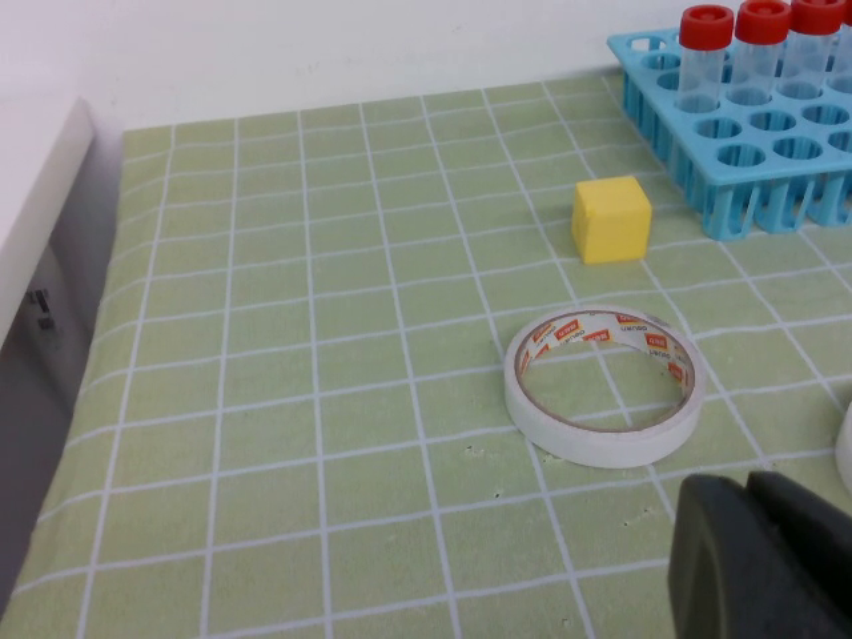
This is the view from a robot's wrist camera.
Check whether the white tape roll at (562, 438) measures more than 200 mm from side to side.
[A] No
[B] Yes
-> [A]
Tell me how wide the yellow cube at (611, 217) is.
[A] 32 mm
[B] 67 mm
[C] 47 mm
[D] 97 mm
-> [C]
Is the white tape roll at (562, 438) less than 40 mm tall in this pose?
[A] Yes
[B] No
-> [A]
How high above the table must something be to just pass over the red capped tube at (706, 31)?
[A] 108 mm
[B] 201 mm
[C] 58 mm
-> [A]
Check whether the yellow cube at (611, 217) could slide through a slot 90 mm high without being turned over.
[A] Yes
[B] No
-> [A]
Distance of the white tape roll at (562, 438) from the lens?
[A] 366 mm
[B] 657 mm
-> [A]
